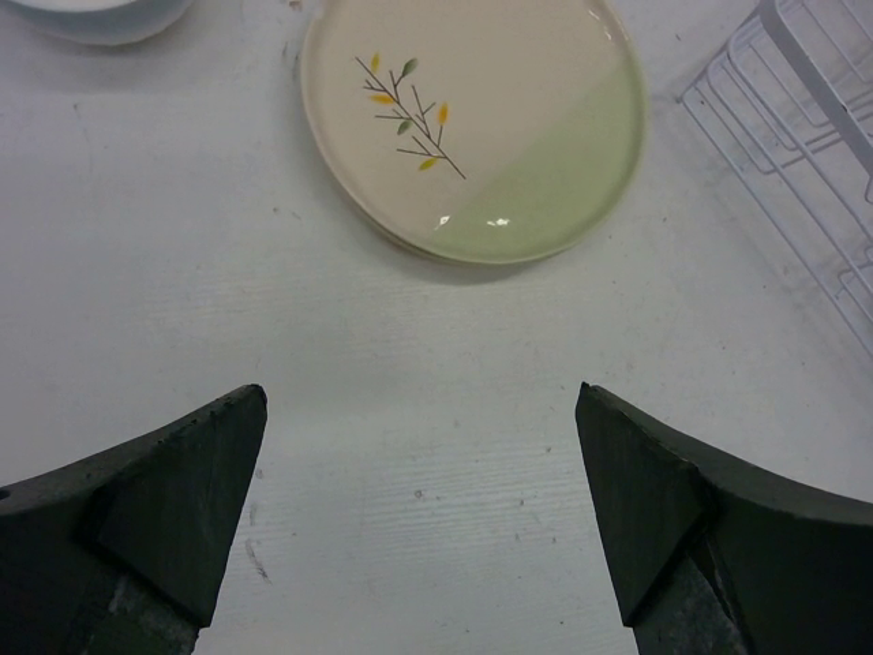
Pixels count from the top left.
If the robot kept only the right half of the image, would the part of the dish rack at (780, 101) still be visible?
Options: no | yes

yes

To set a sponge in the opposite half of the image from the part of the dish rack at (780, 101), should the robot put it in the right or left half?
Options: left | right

left

